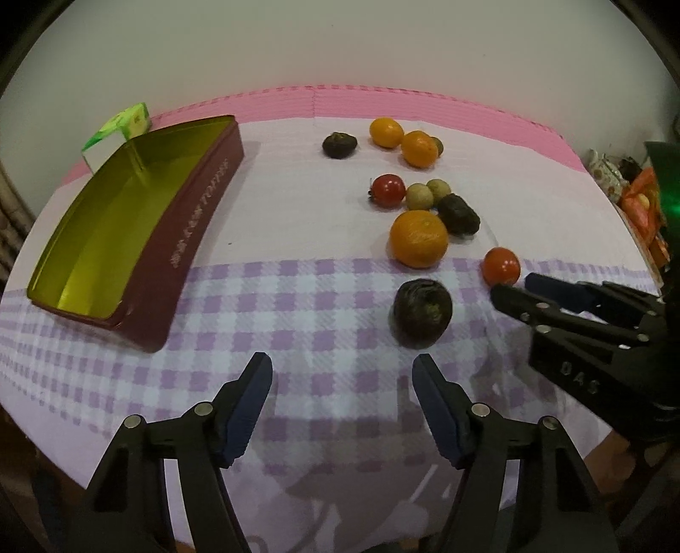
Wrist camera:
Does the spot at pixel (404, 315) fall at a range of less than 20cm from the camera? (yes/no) Yes
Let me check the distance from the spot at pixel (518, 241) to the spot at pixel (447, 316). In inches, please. Estimated: 5.3in.
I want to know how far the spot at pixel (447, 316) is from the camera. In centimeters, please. 14.4cm.
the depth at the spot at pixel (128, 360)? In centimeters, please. Its depth is about 13.5cm.
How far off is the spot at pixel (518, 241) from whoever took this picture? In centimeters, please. I'd estimate 20.3cm.
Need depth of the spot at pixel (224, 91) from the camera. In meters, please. Close to 0.355m.
